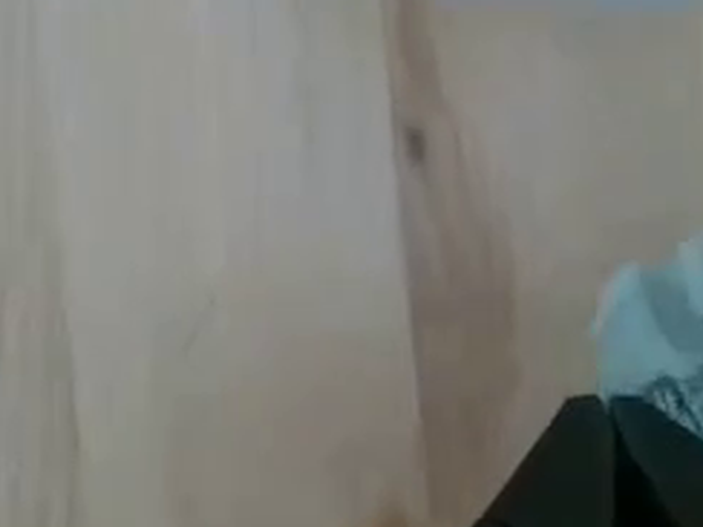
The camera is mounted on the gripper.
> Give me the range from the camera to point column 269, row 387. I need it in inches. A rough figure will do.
The z-distance from the camera to point column 269, row 387 is 5 inches.
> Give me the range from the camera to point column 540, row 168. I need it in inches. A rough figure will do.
The z-distance from the camera to point column 540, row 168 is 5 inches.
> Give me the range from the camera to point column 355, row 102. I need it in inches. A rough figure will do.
The z-distance from the camera to point column 355, row 102 is 5 inches.
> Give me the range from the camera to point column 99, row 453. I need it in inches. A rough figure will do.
The z-distance from the camera to point column 99, row 453 is 5 inches.
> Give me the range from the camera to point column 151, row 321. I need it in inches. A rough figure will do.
The z-distance from the camera to point column 151, row 321 is 5 inches.
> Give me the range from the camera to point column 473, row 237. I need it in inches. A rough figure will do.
The z-distance from the camera to point column 473, row 237 is 5 inches.
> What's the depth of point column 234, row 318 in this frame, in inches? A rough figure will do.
The range from the camera to point column 234, row 318 is 5 inches.
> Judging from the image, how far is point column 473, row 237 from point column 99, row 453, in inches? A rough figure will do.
As the crow flies, point column 473, row 237 to point column 99, row 453 is 2 inches.
